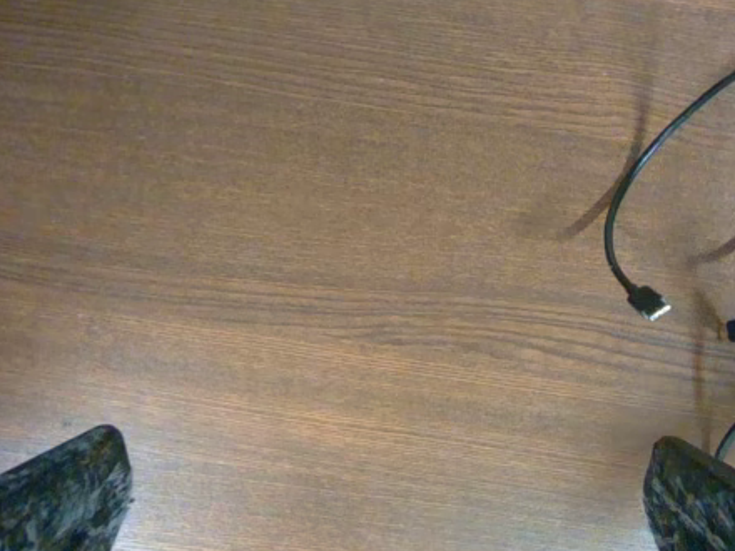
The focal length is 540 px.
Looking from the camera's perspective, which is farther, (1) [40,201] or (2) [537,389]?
(1) [40,201]

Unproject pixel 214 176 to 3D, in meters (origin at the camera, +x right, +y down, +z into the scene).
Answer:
(-0.112, -0.074, 0.407)

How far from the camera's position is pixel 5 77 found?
16.67 inches

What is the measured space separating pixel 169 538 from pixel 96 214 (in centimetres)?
24.4

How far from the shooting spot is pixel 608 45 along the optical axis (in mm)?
387

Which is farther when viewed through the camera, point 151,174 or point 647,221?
point 151,174

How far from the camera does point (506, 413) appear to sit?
384 mm

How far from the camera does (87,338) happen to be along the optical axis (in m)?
0.41

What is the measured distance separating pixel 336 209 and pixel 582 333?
7.83 inches

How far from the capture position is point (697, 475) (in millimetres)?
79

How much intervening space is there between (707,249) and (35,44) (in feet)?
1.72

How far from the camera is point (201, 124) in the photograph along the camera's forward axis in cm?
41.0

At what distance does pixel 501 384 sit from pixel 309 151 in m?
0.22

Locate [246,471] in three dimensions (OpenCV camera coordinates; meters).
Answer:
(-0.087, 0.142, 0.398)

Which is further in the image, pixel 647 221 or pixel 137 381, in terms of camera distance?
pixel 137 381

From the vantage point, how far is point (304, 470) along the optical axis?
39.5cm

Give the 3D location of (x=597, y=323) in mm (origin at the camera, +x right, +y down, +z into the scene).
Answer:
(166, 34, 381)

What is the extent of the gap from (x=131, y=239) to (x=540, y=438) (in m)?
0.33

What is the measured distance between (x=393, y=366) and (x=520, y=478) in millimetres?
121

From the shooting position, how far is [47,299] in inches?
16.30

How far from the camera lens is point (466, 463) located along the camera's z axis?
38.6cm
